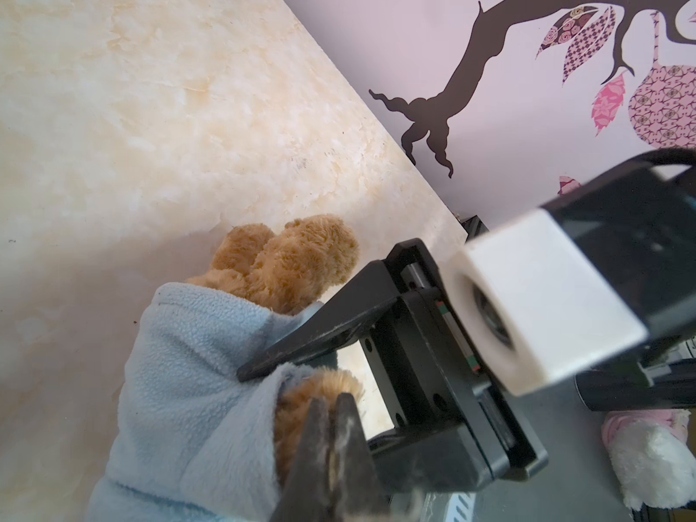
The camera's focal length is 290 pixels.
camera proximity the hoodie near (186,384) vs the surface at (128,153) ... hoodie near (186,384)
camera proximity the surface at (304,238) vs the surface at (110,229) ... surface at (304,238)
